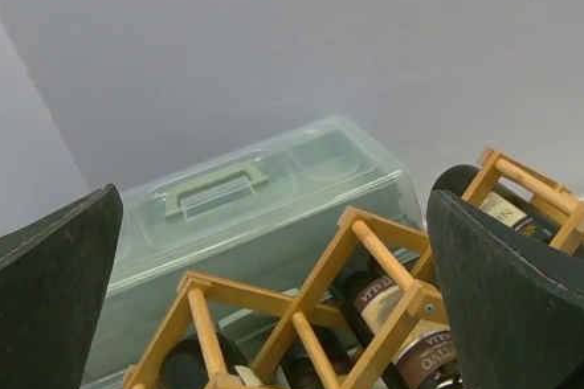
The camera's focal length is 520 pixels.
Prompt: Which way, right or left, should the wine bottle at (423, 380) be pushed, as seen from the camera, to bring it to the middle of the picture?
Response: left

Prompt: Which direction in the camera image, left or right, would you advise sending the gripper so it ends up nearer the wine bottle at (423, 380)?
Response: right

